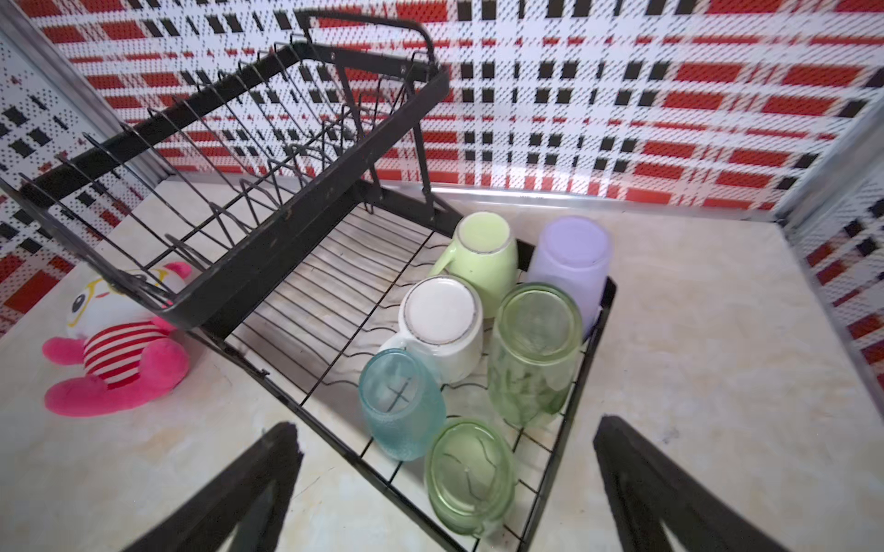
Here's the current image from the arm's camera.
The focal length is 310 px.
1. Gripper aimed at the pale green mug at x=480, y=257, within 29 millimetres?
no
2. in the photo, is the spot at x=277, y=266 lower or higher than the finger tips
The spot at x=277, y=266 is higher in the photo.
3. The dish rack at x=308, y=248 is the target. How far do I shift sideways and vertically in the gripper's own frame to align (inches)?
To line the gripper up with the dish rack at x=308, y=248 in its own frame, it should move 8.3 inches to the left and 3.7 inches down.
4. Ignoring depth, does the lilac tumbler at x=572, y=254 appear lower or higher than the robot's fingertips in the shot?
In the shot, the lilac tumbler at x=572, y=254 appears higher than the robot's fingertips.
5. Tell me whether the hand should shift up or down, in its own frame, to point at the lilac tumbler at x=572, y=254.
In gripper coordinates, the vertical direction toward the lilac tumbler at x=572, y=254 is down.
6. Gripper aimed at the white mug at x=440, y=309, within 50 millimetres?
no
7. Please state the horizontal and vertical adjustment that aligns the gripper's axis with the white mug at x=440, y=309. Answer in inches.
To line the gripper up with the white mug at x=440, y=309 in its own frame, it should move 0.3 inches to the left and 3.2 inches down.
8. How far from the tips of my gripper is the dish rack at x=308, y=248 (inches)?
The dish rack at x=308, y=248 is 17.3 inches away.
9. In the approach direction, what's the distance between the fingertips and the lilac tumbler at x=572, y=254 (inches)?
Looks like 7.4 inches.
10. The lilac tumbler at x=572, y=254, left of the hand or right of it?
Going by the photo, right.
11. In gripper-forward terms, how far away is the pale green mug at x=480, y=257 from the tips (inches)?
Estimated 8.9 inches.
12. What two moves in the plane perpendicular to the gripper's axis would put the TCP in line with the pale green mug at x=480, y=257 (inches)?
Shift 1.3 inches to the right and 1.6 inches down.
